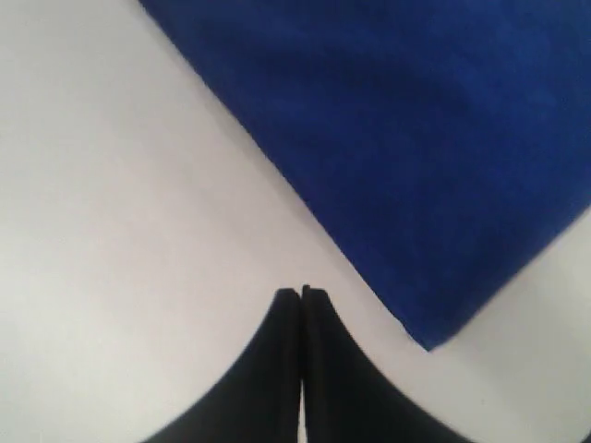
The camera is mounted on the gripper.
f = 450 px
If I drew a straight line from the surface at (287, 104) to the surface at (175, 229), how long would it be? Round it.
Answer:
approximately 8 centimeters
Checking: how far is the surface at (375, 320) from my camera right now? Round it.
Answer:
approximately 24 centimeters
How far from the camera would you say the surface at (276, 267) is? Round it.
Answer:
approximately 23 centimeters
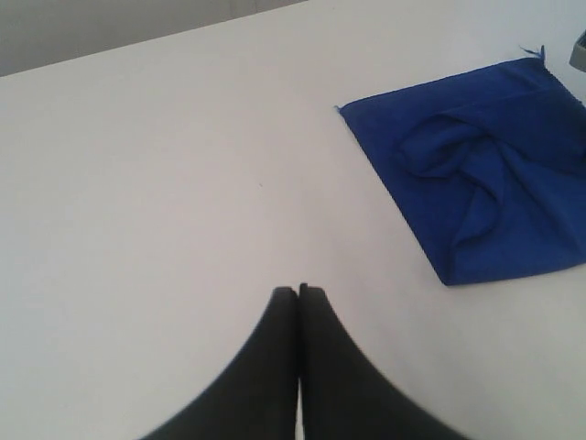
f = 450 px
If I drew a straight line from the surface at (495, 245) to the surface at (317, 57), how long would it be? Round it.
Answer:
approximately 38 centimeters
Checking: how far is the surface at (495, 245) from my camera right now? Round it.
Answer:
approximately 44 centimeters
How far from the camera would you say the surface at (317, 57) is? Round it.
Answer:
approximately 67 centimeters
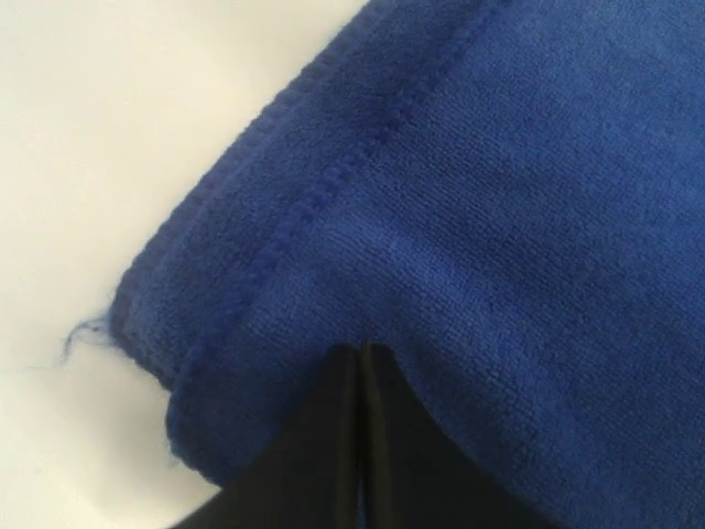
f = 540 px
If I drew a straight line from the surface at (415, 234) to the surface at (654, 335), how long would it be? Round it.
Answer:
approximately 6 centimeters
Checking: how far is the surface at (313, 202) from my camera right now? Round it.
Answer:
approximately 12 centimeters
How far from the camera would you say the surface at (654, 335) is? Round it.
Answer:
approximately 12 centimeters
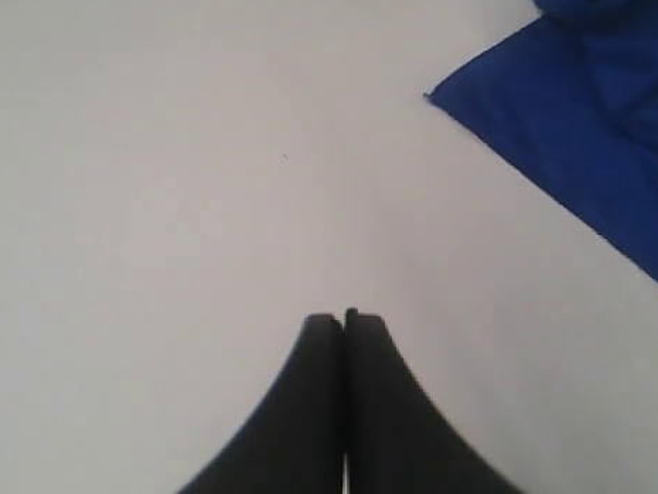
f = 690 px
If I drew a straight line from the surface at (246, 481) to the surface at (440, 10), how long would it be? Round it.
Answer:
approximately 58 centimeters
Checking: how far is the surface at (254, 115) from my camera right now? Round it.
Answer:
approximately 54 centimeters
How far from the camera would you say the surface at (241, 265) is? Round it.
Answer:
approximately 47 centimeters
